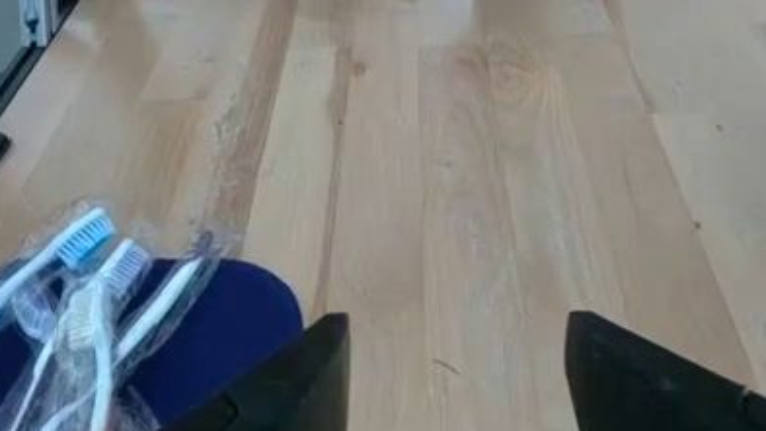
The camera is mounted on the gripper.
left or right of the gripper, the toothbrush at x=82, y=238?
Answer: The toothbrush at x=82, y=238? left.
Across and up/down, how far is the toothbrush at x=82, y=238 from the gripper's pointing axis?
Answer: It's 0.158 metres to the left and 0.053 metres down.
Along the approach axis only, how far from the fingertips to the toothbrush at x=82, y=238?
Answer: 0.180 metres in the pointing direction.
